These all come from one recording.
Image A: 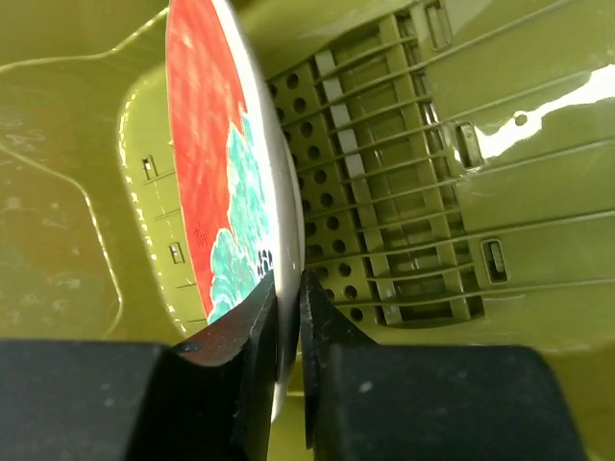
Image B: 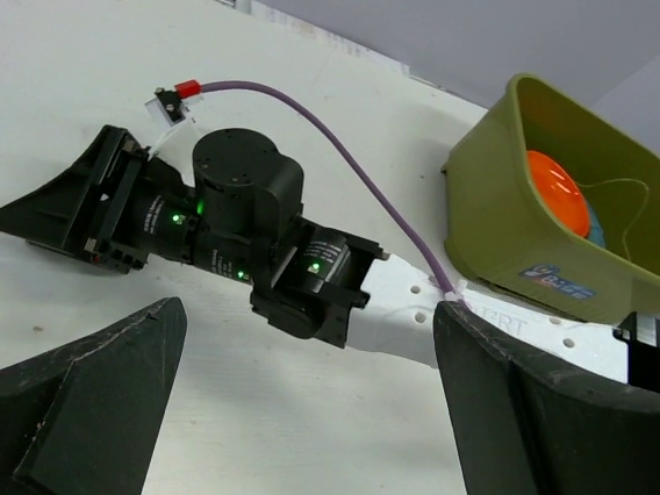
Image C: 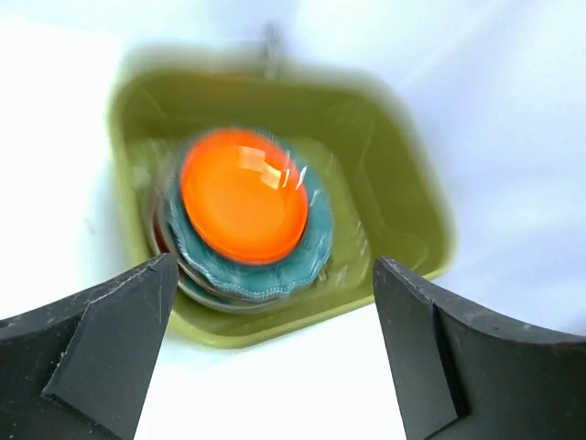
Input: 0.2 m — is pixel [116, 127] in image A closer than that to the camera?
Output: no
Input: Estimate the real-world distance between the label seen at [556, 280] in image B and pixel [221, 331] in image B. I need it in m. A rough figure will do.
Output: 0.43
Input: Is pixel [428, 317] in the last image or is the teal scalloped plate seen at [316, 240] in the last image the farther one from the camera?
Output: teal scalloped plate seen at [316, 240] in the last image
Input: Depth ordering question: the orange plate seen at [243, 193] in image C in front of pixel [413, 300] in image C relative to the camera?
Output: no
